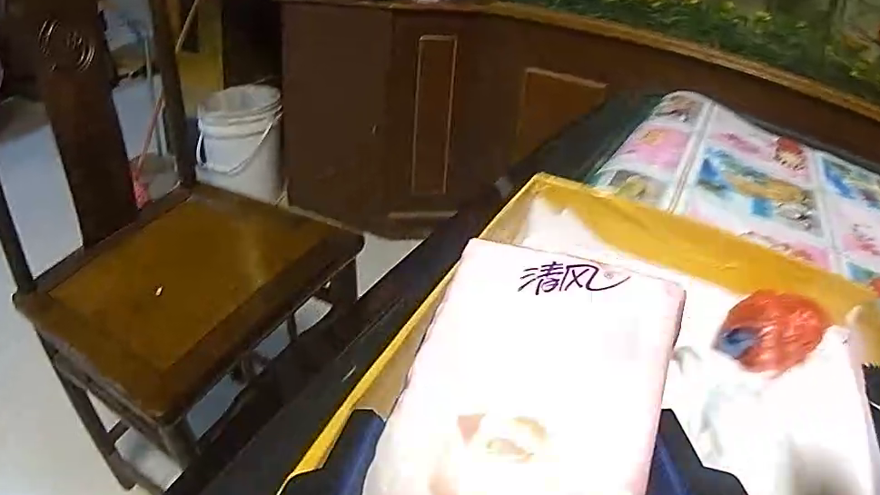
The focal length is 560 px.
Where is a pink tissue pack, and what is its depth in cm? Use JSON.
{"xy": [513, 456], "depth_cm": 9.8}
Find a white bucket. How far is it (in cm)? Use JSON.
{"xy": [241, 115], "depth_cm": 162.5}
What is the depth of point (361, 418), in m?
0.11
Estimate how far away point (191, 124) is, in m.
1.75
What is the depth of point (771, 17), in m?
1.21
